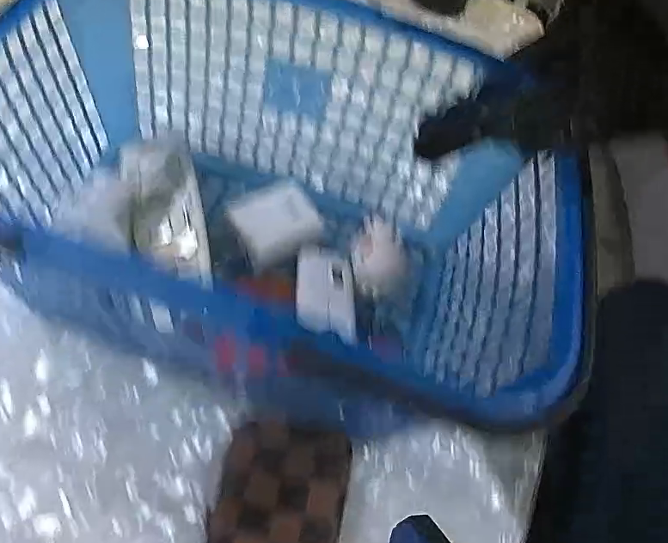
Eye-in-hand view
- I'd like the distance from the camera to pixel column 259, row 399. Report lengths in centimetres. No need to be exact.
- 25cm
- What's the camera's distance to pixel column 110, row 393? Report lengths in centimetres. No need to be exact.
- 25cm
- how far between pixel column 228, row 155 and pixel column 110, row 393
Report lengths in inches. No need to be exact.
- 6in
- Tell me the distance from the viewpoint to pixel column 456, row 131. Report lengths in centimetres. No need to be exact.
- 25cm
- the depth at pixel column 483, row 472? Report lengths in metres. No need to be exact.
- 0.28m
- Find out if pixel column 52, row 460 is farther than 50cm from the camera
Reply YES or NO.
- NO
